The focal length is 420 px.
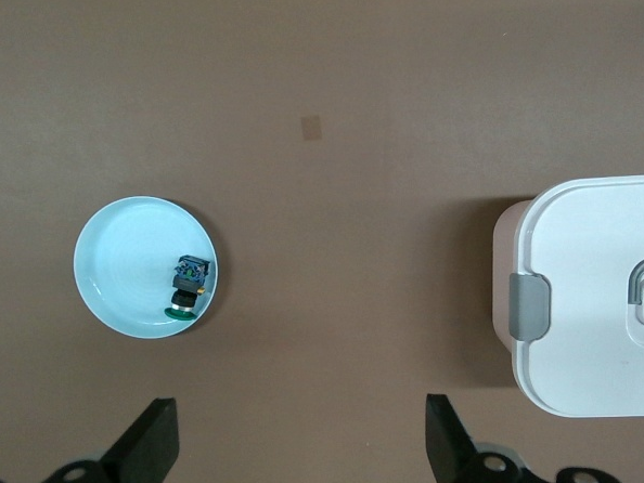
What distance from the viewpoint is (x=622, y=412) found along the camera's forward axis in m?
0.398

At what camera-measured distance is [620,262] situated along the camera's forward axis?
38.6 cm

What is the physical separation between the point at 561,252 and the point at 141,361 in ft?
1.728

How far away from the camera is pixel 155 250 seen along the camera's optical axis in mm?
552

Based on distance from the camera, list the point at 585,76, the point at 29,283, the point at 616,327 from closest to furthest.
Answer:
1. the point at 616,327
2. the point at 585,76
3. the point at 29,283

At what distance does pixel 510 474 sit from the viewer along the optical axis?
97mm

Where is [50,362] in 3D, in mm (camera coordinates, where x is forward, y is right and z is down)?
(575, -371, 165)

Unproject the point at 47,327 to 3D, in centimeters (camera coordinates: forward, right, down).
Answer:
(57.0, -37.2, 11.7)

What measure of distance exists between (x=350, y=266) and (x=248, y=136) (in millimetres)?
211

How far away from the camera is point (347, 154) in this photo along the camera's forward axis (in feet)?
1.746

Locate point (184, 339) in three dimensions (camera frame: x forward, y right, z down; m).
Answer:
(0.566, -0.184, 0.132)

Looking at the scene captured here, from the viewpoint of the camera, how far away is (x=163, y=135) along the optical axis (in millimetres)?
537

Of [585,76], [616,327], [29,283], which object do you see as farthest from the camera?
[29,283]

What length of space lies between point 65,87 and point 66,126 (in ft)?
0.158

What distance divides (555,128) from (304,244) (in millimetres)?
351

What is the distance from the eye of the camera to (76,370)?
0.576 metres

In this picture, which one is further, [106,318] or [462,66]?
[106,318]

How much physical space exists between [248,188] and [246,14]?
21.3 centimetres

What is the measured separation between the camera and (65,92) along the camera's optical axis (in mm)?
534

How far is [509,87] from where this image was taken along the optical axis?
517mm

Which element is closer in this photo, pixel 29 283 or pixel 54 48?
pixel 54 48

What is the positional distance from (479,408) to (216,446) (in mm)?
368

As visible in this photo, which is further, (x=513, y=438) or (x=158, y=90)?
(x=513, y=438)
